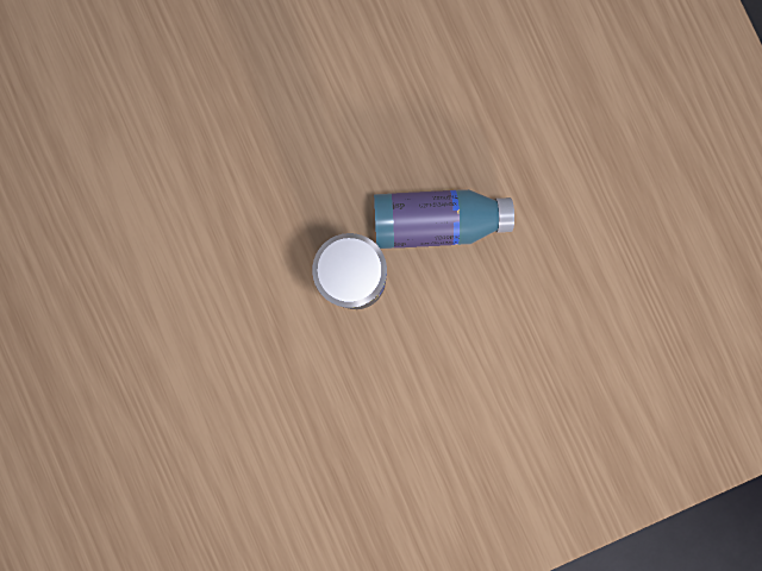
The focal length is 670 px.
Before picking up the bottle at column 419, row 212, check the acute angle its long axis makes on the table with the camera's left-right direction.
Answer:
3°
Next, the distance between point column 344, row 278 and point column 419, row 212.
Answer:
0.120 m
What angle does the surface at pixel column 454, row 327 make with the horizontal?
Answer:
0°
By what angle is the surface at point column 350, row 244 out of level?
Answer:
2°
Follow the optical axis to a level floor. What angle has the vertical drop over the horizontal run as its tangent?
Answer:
87°
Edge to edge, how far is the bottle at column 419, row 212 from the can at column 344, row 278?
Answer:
0.006 m
